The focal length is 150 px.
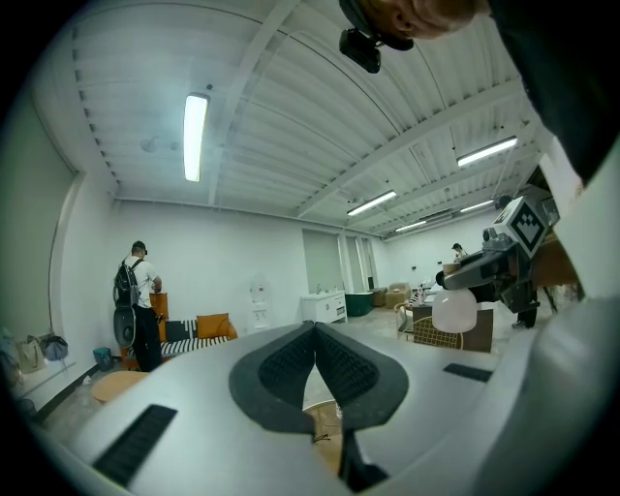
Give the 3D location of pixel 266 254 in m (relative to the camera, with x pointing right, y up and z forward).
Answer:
(-0.997, -0.100, 3.049)

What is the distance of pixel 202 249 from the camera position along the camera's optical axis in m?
2.28

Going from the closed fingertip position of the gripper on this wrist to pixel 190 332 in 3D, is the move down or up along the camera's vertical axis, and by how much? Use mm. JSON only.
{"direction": "down", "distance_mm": 1278}

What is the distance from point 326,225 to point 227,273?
3096 mm

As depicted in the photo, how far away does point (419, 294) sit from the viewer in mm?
1330

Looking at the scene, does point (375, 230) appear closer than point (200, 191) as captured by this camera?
No

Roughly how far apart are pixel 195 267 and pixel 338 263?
3.68 m

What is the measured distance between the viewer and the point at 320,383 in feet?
4.28

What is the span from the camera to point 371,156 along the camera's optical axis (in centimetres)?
191.2

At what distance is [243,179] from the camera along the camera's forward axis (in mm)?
2194

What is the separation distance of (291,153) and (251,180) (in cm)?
87.4

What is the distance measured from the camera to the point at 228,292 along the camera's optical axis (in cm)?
239.8

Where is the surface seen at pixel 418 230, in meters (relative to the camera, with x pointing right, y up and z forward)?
(4.146, 0.780, 5.069)

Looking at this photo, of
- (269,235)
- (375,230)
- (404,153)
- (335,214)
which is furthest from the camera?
(375,230)

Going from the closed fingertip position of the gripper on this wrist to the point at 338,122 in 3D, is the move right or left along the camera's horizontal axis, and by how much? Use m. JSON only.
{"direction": "right", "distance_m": 0.288}

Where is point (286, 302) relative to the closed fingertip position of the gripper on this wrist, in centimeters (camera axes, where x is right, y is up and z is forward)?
(-59.8, -110.3, 293.8)

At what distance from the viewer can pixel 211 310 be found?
7.030 ft

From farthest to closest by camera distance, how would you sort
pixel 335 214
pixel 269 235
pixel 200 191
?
pixel 335 214, pixel 269 235, pixel 200 191

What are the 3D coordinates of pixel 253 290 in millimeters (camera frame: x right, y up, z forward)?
(-1074, -725, 2459)

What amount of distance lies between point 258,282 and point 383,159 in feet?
9.37

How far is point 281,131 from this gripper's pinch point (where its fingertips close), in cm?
201.9

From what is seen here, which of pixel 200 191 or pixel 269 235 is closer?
pixel 200 191

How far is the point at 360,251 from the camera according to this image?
530.7 cm

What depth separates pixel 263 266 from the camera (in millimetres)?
2932

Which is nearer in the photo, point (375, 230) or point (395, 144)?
point (395, 144)

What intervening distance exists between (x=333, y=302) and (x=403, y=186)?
311.1cm

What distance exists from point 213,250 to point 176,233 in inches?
29.28
